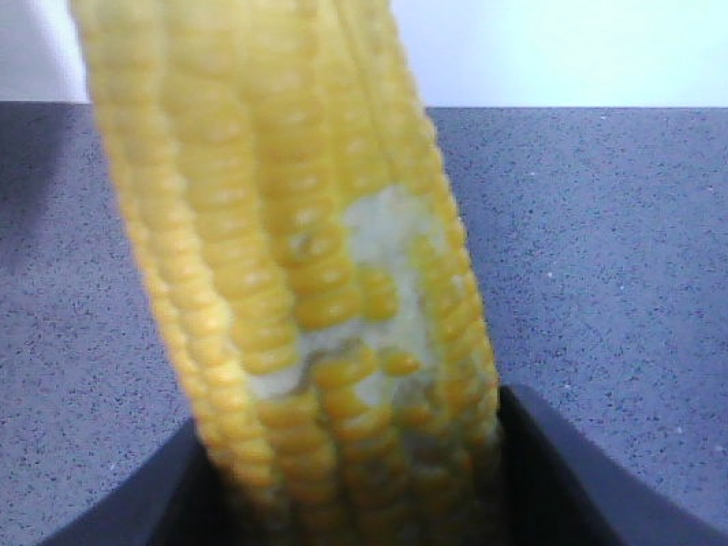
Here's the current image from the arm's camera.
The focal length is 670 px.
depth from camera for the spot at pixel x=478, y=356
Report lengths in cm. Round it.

It's 10 cm away.

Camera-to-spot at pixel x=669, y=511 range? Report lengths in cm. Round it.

Maybe 8 cm.

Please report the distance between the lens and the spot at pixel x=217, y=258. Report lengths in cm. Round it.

Close to 9 cm.

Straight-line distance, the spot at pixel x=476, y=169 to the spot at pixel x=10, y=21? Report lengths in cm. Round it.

Looks like 38 cm.

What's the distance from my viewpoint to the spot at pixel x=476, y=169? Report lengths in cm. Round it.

The depth is 53 cm.

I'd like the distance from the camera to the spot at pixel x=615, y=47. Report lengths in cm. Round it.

I'd estimate 49 cm.

